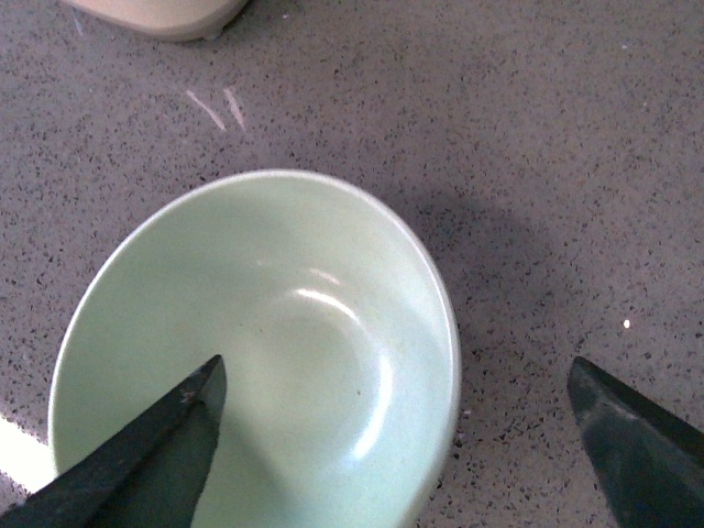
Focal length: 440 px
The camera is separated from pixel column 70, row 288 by 22.6 centimeters.
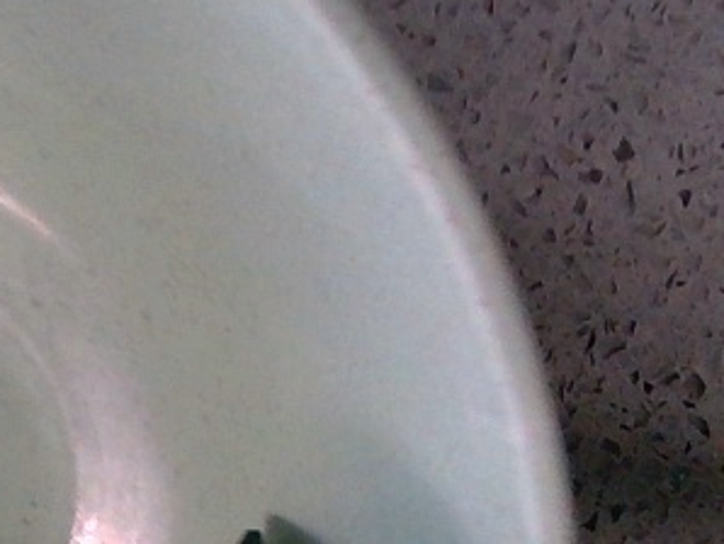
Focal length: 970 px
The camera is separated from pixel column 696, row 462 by 12.4 centimeters.
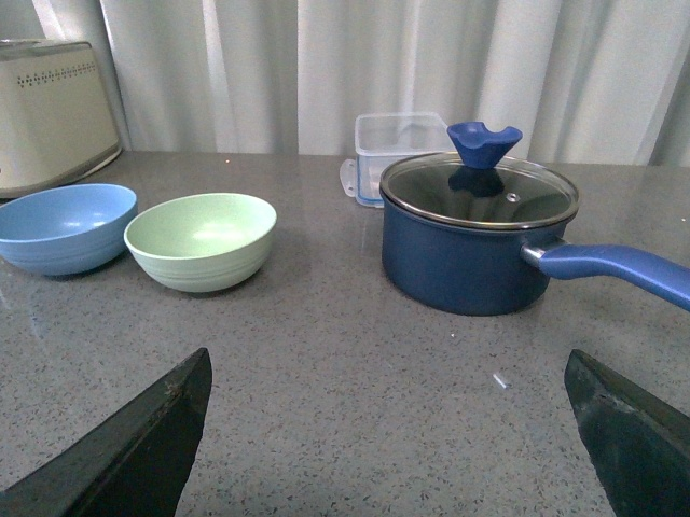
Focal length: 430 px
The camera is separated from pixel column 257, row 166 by 70.3 centimeters.
